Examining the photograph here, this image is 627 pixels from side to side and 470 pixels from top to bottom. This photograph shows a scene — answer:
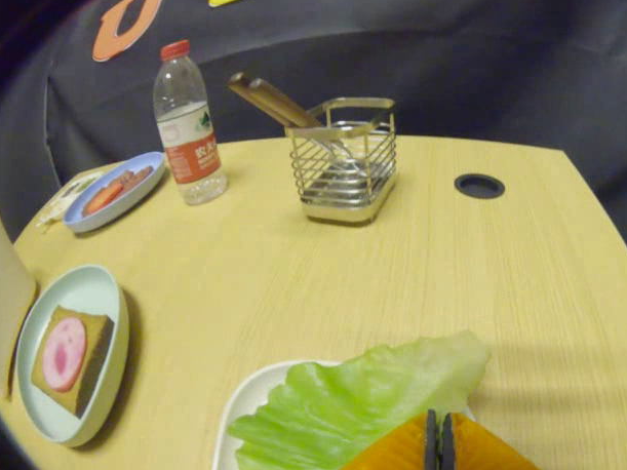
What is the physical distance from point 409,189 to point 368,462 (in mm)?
304

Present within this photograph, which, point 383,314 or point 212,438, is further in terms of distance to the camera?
point 383,314

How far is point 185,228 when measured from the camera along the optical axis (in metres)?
0.371

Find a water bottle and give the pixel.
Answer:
(186, 127)

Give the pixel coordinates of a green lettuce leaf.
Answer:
[354,404]

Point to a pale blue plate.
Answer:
(48, 409)

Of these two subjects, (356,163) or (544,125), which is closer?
(356,163)

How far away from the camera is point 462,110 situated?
1.718ft

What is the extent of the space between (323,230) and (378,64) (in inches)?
16.41

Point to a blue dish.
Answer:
(113,192)

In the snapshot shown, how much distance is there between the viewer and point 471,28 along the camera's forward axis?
0.414 metres

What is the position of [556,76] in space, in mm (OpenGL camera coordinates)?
(377, 348, -401)

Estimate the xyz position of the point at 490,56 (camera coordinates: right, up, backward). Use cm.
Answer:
(25.7, 37.1, -43.7)

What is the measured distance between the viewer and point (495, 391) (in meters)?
0.143

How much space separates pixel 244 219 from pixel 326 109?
0.496 feet

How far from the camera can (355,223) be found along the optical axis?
30.4 centimetres

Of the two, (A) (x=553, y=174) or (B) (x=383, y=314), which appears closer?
(B) (x=383, y=314)

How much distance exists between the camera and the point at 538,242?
23.4 centimetres

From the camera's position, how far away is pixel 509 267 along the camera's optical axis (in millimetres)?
218

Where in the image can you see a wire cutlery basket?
[345,166]

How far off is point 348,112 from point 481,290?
50.6 centimetres

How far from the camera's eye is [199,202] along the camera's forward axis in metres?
0.394
